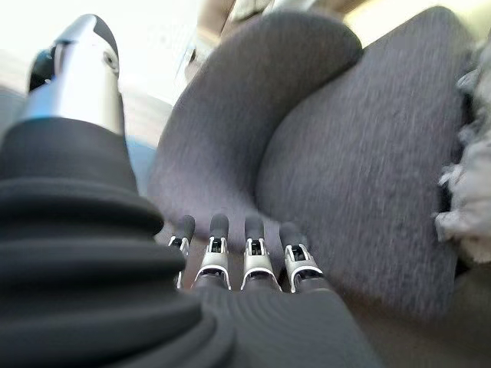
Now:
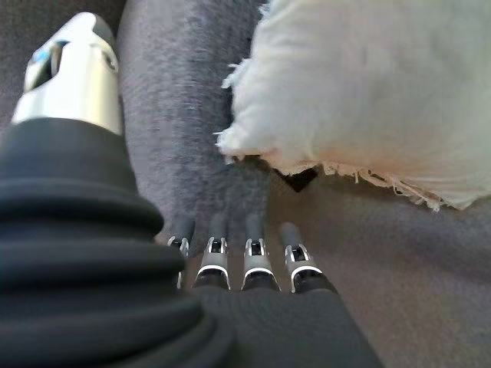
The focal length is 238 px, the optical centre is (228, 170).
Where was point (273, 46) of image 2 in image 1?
out of view
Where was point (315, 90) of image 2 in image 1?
out of view
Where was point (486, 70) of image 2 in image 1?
out of view
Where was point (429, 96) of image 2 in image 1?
out of view
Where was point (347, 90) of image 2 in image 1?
out of view
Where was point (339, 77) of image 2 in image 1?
out of view
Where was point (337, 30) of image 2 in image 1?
out of view
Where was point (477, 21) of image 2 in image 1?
out of view
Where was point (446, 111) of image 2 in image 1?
out of view
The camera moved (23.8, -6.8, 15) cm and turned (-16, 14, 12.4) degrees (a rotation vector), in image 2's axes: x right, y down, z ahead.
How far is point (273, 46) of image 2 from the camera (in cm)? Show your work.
Match in image 1: out of view, so can't triangulate
Depth ≈ 24.3 cm
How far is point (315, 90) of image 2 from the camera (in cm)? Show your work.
Match in image 1: out of view, so can't triangulate
Depth ≈ 24.2 cm
